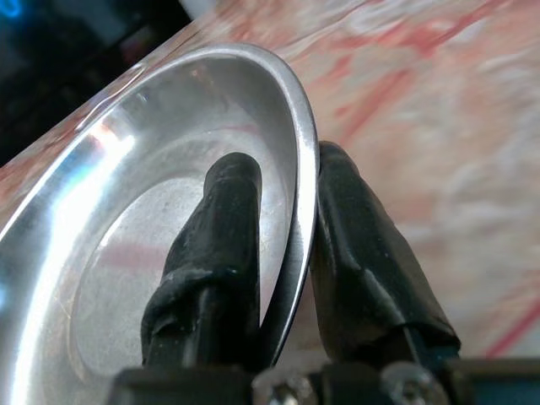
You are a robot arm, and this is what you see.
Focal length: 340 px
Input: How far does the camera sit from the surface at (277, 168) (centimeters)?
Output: The surface at (277, 168) sits about 12.8 cm away.
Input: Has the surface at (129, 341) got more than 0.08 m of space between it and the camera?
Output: Yes
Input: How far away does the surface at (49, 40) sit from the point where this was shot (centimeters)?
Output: It's roughly 90.4 cm from the lens.
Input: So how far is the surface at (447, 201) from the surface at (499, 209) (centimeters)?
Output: It comes to 1.9 cm.
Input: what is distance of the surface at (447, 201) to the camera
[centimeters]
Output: 14.9 cm from the camera.
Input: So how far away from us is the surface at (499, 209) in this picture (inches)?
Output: Around 5.3 in.
